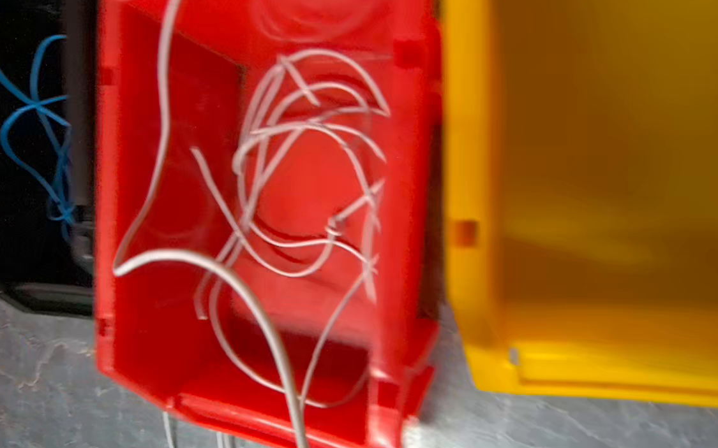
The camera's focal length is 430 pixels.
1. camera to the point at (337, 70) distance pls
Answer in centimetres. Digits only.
19.9
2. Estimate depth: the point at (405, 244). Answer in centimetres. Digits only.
12.0
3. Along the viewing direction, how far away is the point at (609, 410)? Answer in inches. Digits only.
7.0
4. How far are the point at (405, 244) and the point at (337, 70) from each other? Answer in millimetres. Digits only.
108
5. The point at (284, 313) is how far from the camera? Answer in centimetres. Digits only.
21.5
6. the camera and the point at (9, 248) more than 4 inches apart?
yes
